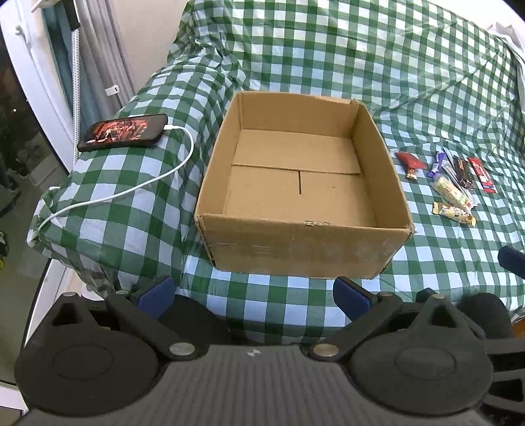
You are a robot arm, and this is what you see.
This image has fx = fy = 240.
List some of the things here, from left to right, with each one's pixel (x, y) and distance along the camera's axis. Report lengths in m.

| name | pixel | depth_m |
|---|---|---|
| black smartphone | [144, 131] | 0.336 |
| cardboard box | [293, 184] | 0.448 |
| red snack packet | [409, 159] | 0.491 |
| purple candy bar | [440, 156] | 0.494 |
| yellow snack bar | [441, 184] | 0.440 |
| yellow snack bar | [458, 215] | 0.390 |

